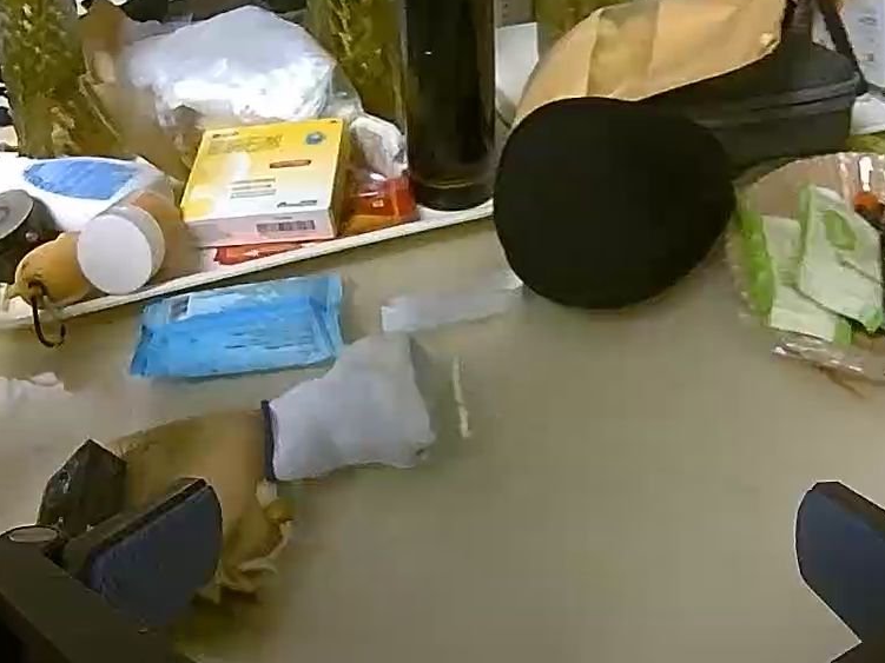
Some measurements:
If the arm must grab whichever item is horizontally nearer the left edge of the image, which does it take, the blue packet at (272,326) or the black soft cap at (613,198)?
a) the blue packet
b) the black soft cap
a) the blue packet

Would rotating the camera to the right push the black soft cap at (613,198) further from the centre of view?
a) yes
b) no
b) no

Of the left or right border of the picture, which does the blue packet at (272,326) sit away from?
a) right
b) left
a) right

